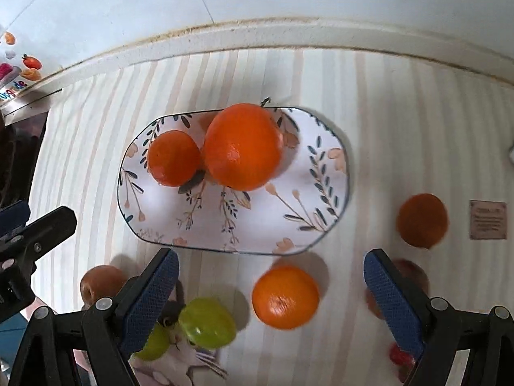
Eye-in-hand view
> Which way, left or right, should the robot turn its wrist to bring the striped cloth located at (x=422, y=126) to the middle of the picture?
Right
> If the centre marker had to be moved to sit on the striped cloth located at (x=422, y=126), should the marker go right or left?
Right
